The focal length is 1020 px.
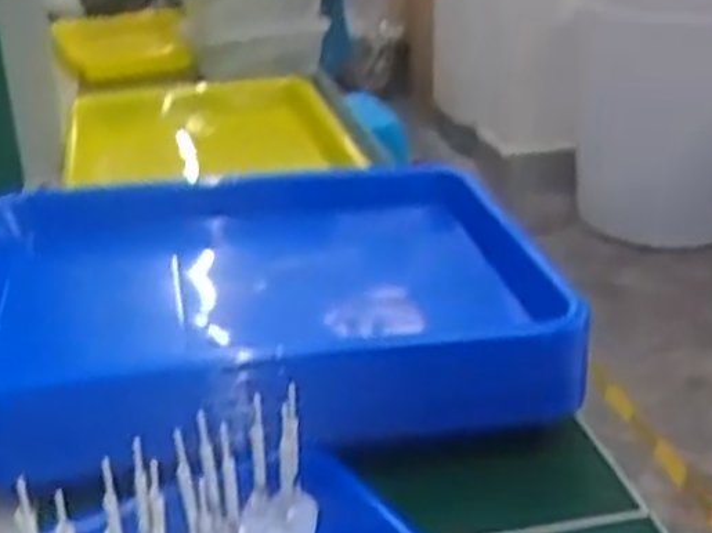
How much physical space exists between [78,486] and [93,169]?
0.85 meters

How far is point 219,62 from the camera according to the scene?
128.1 centimetres

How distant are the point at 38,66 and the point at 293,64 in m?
0.48

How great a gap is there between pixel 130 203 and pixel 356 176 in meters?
0.16

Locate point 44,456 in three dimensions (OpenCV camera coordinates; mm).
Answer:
(-148, 90, 482)

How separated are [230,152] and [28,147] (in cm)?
27.9

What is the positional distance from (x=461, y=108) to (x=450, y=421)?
2264 millimetres

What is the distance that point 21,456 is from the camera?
1.580 ft

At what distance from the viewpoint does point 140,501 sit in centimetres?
43.9

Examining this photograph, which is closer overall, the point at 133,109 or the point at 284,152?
the point at 284,152

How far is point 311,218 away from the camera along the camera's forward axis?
71.6cm

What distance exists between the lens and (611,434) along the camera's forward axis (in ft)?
5.93

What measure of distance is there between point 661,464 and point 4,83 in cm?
114.3

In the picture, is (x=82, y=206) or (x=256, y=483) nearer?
(x=256, y=483)

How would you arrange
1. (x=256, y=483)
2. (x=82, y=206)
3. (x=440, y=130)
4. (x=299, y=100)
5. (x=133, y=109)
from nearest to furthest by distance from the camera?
(x=256, y=483), (x=82, y=206), (x=299, y=100), (x=133, y=109), (x=440, y=130)

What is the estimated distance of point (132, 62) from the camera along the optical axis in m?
1.34

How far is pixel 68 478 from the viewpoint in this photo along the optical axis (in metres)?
0.48

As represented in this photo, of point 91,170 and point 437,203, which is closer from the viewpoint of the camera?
point 437,203

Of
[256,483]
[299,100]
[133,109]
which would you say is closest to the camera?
[256,483]

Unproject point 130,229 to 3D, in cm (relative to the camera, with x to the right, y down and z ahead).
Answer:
(-15.3, -2.5, 69.2)

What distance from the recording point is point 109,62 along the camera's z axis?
135.7cm

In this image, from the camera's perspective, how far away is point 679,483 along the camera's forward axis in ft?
5.04

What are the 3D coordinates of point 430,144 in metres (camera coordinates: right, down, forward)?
(0.207, -0.340, 2.869)
